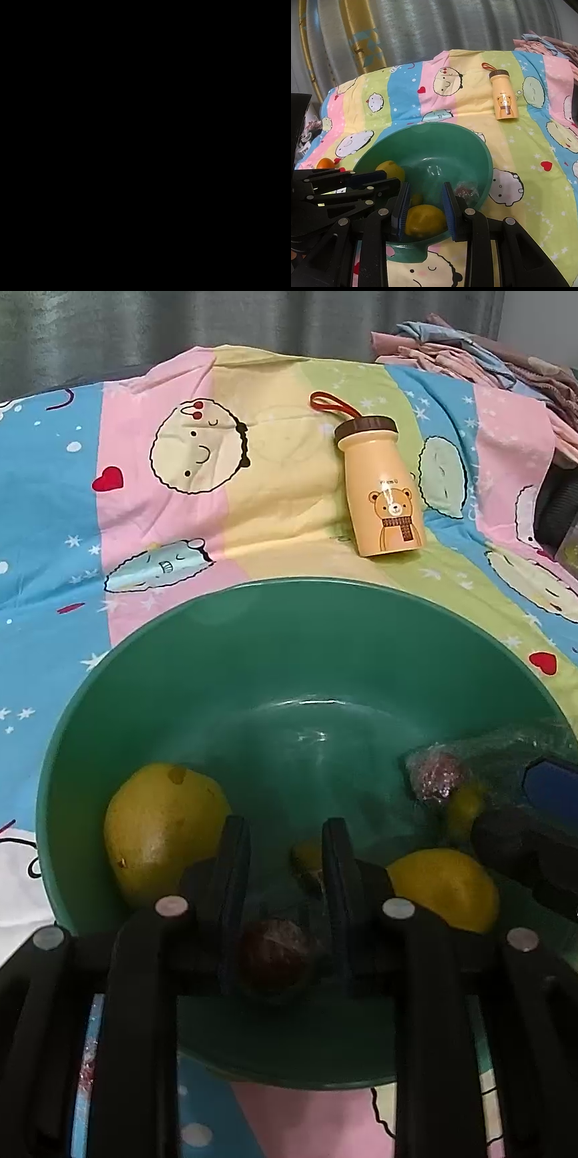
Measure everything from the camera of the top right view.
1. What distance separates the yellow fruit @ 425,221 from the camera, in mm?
Around 134 millimeters.
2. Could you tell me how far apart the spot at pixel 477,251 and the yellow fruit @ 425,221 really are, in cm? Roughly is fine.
Straight line: 10 centimeters.
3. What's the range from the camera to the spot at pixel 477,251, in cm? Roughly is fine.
I'd estimate 5 centimeters.
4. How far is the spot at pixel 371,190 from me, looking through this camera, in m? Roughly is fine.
I'd estimate 0.11 meters.
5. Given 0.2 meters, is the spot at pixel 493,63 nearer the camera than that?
No.
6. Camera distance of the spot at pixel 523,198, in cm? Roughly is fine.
Maybe 17 centimeters.
